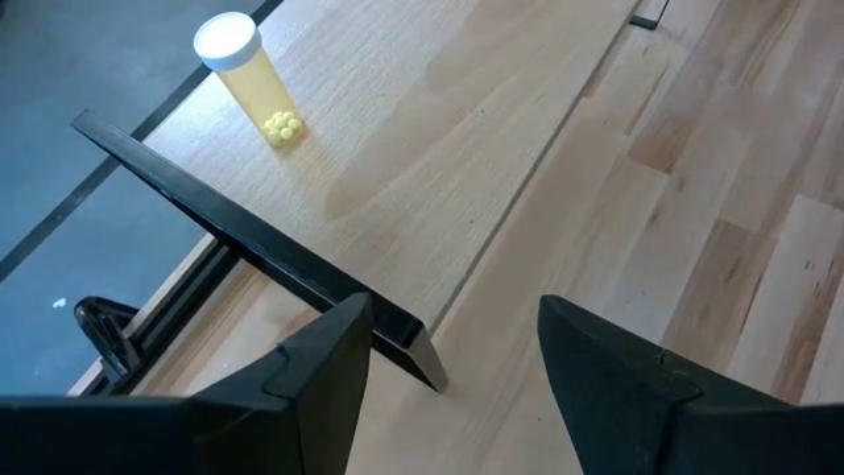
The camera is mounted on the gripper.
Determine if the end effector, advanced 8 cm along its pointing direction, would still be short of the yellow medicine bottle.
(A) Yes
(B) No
(A) Yes
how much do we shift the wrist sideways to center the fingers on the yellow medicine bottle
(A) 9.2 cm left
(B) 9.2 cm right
(A) 9.2 cm left
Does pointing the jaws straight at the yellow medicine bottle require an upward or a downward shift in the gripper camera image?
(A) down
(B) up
(B) up
